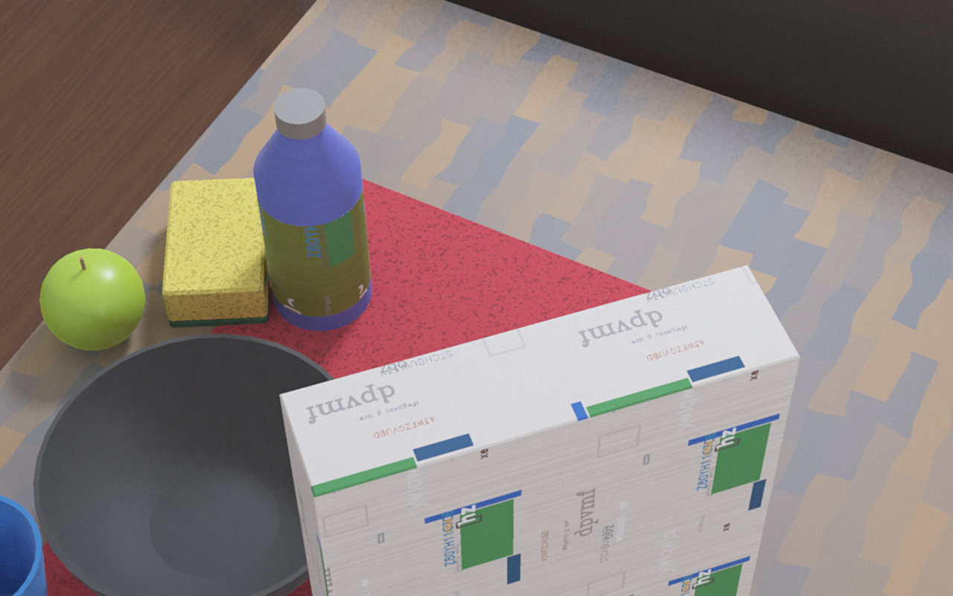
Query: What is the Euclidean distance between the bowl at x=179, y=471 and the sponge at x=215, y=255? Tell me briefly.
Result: Approximately 5.9 in.
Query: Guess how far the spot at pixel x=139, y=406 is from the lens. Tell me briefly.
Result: Close to 42.2 in.
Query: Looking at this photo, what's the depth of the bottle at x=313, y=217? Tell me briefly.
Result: I'd say 41.8 in.
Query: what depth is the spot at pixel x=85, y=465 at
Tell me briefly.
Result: Maybe 41.2 in.
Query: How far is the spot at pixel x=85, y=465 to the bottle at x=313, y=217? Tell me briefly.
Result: Best guess: 7.8 in.
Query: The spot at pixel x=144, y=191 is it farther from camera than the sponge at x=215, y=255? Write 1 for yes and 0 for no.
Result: 1
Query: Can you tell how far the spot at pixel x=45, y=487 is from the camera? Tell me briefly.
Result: 39.7 in or so.
